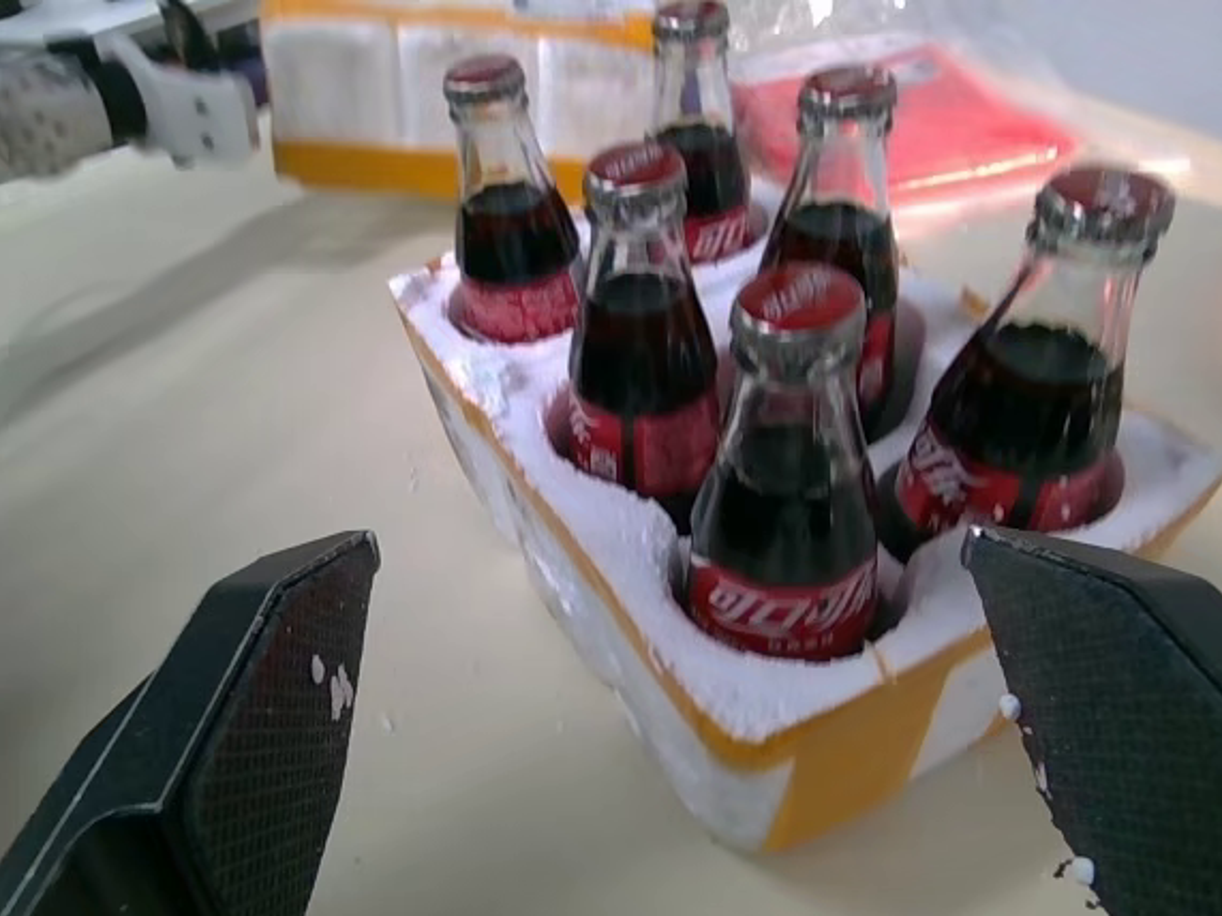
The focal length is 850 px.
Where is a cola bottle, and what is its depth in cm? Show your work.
Location: (782, 540)
Opposite edges: (715, 462), (867, 462)
Span in pixels = 867 - 715 = 152 px
Physical span ~ 3.5 cm
Distance = focal length * physical span / span in pixels = 850 * 3.5 / 152 = 19.6 cm
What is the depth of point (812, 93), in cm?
24.9
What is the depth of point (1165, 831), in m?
0.068
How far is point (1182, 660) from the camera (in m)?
0.067
